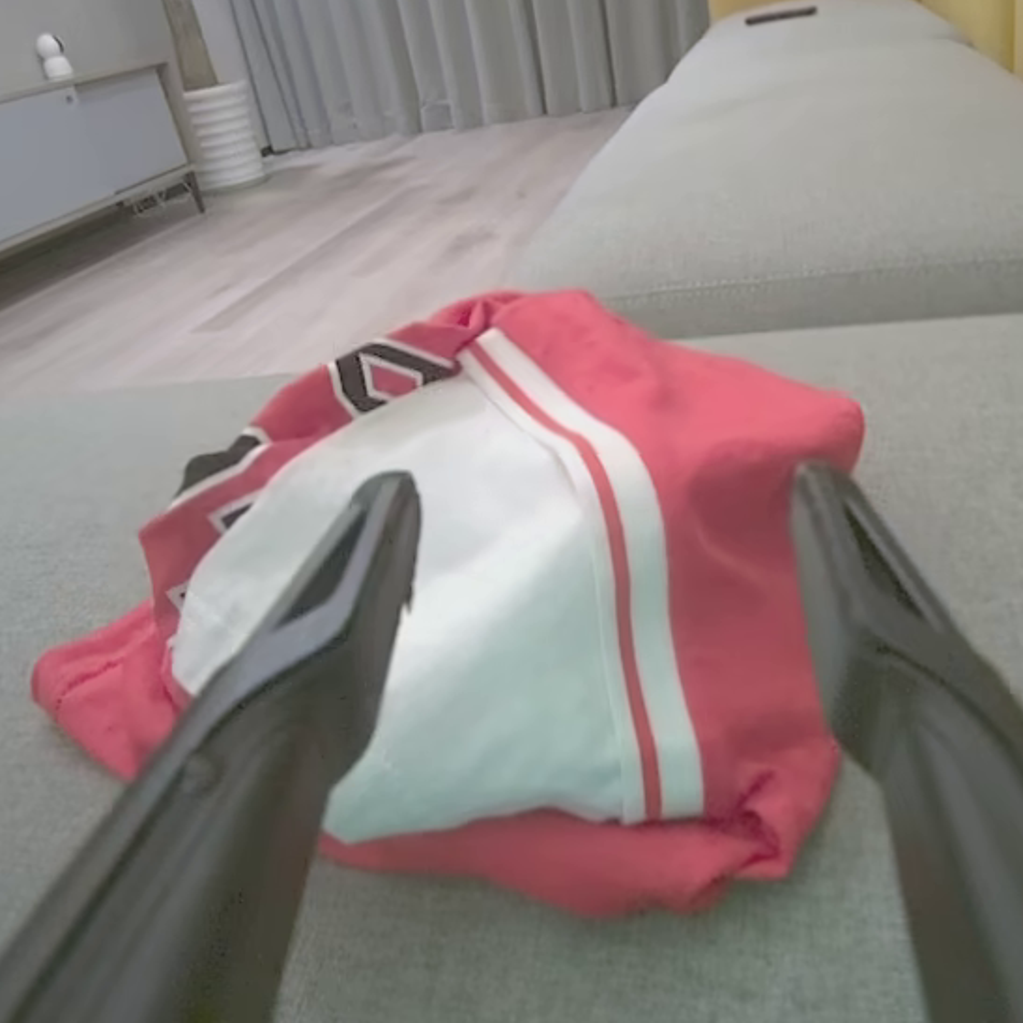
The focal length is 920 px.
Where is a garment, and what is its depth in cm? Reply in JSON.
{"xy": [595, 767], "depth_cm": 18.8}
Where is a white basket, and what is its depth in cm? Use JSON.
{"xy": [229, 165], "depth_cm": 341.1}
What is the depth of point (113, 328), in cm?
204.0
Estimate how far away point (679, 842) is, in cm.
18.8
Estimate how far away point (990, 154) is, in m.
0.765
